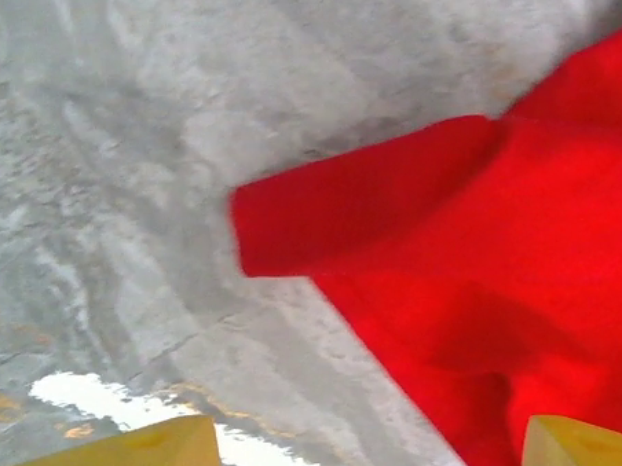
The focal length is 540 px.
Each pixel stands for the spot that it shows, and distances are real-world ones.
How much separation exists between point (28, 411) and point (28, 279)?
35 mm

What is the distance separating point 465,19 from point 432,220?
0.063 metres

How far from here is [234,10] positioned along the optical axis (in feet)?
0.467

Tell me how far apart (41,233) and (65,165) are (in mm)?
18

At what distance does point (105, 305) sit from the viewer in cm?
14.6

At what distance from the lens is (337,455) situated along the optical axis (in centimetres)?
17.7

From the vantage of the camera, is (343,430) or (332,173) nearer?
(332,173)

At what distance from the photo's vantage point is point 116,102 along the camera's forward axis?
138 millimetres

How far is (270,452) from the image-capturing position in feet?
0.555

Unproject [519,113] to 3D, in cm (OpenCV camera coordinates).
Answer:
(6.8, -3.9, 17.1)

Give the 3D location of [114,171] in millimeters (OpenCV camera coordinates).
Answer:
(-49, -16, 141)

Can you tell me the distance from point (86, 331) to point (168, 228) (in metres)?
0.034

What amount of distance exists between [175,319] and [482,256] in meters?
0.093

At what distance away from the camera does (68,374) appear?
147 millimetres

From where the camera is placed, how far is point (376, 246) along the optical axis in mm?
155

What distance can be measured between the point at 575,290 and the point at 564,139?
0.056m

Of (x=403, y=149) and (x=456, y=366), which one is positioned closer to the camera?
(x=403, y=149)

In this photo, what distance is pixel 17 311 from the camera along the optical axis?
0.140 meters

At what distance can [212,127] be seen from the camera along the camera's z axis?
0.479 ft

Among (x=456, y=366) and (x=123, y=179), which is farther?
(x=456, y=366)

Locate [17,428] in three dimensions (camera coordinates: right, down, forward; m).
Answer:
(-0.076, 0.051, 0.145)
